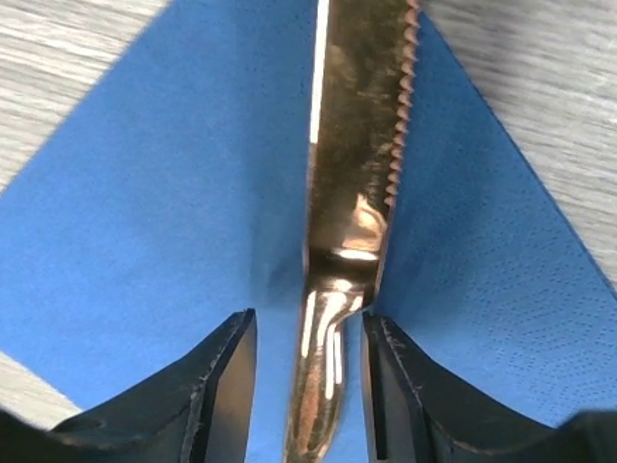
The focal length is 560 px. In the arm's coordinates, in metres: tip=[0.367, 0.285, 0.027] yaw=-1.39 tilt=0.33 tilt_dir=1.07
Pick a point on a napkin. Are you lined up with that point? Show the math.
Napkin: pixel (153, 223)
Where the gripper would land: (310, 323)
Error right in the image ≈ -0.046 m
Error up in the image ≈ 0.021 m
Image right, in the arm's axes = (cos(yaw), sin(yaw)) = (cos(-1.39), sin(-1.39)) = (0.180, -0.984)
Image up, in the arm's axes = (-sin(yaw), cos(yaw)) = (0.984, 0.180)
Move = error right × image right + error up × image up = -0.046 × (0.180, -0.984) + 0.021 × (0.984, 0.180) = (0.012, 0.049) m
Target = tip + move = (0.367, 0.285) + (0.012, 0.049) = (0.379, 0.334) m
Length of the move = √(0.012² + 0.049²) = 0.050 m
Lined up (within 0.02 m)? 0.050 ≥ 0.02, so no
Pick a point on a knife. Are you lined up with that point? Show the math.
Knife: pixel (366, 34)
Where the gripper would land: (310, 323)
Error right in the image ≈ 0.011 m
Error up in the image ≈ 0.077 m
Image right, in the arm's axes = (cos(yaw), sin(yaw)) = (cos(-1.39), sin(-1.39)) = (0.180, -0.984)
Image up, in the arm's axes = (-sin(yaw), cos(yaw)) = (0.984, 0.180)
Move = error right × image right + error up × image up = 0.011 × (0.180, -0.984) + 0.077 × (0.984, 0.180) = (0.078, 0.003) m
Target = tip + move = (0.367, 0.285) + (0.078, 0.003) = (0.445, 0.288) m
Length of the move = √(0.078² + 0.003²) = 0.078 m
Lined up (within 0.02 m)? 0.078 ≥ 0.02, so no
